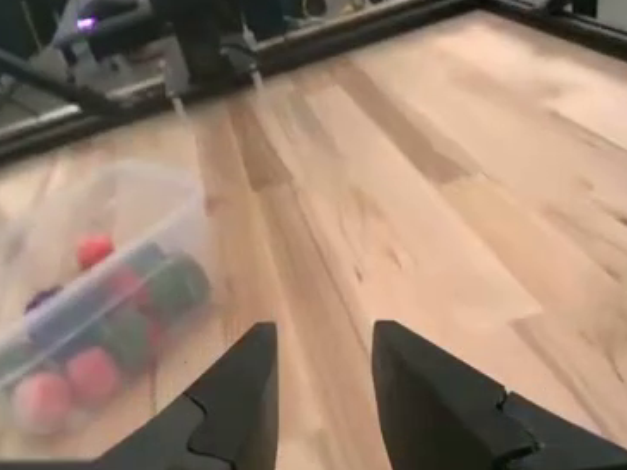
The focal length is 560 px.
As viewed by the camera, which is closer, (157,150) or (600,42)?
(600,42)

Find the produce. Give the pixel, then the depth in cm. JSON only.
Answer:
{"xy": [131, 338], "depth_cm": 32.0}

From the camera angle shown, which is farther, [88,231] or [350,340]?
[88,231]

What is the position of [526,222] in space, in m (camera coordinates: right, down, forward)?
(0.136, -0.008, 0.372)

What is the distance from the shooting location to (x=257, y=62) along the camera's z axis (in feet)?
2.36

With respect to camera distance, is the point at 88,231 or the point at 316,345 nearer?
the point at 316,345

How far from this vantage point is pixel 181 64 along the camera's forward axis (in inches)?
29.13

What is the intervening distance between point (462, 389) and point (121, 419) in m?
0.28

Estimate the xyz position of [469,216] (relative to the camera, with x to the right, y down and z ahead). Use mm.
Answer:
(105, -13, 391)

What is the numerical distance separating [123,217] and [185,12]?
0.37 m

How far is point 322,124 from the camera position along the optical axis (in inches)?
22.50

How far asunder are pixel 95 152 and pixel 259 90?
21.5cm

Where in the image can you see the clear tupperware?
(47, 284)

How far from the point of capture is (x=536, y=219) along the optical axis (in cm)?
37.2

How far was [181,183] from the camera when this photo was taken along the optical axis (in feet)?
1.09

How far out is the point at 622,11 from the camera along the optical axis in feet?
9.50

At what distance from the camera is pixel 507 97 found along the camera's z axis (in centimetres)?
52.4

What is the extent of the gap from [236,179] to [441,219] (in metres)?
0.20

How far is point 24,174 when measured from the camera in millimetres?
661
